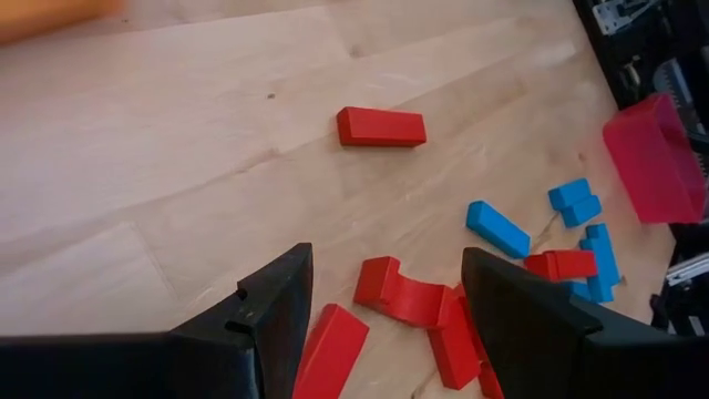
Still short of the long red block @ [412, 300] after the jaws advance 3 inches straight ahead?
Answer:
yes
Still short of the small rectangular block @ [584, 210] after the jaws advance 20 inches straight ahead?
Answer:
no
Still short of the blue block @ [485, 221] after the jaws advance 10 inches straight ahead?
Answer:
no
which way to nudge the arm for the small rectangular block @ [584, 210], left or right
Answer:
right
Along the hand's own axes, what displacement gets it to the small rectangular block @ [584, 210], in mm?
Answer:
right by 264 millimeters / down by 100 millimeters / forward by 308 millimeters
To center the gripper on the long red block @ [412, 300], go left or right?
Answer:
right
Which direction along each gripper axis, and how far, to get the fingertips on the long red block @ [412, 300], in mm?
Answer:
right by 28 millimeters / down by 94 millimeters / forward by 115 millimeters
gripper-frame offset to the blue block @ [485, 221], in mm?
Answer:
right by 103 millimeters / down by 69 millimeters / forward by 198 millimeters
